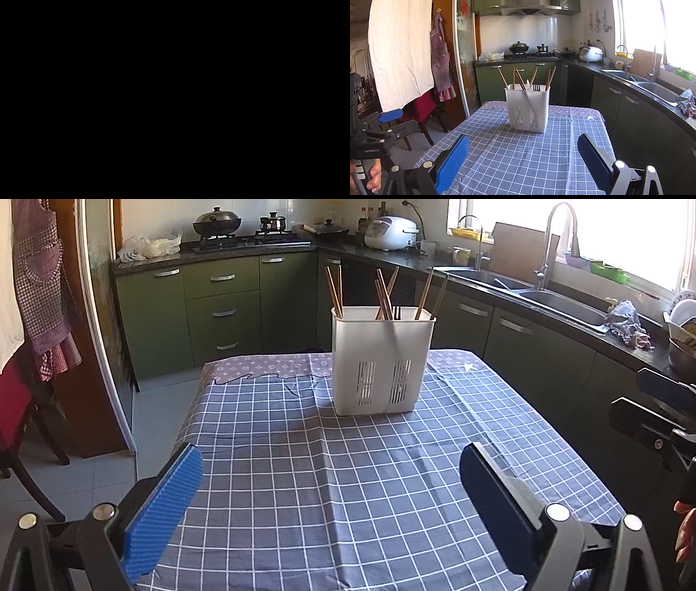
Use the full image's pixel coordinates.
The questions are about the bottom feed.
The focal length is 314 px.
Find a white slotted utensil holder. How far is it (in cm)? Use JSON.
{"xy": [380, 366], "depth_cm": 44.3}
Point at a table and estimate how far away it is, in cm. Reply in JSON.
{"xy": [313, 515], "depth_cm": 31.2}
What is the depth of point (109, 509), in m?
0.06
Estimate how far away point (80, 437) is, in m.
1.12
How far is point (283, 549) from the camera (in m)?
0.27
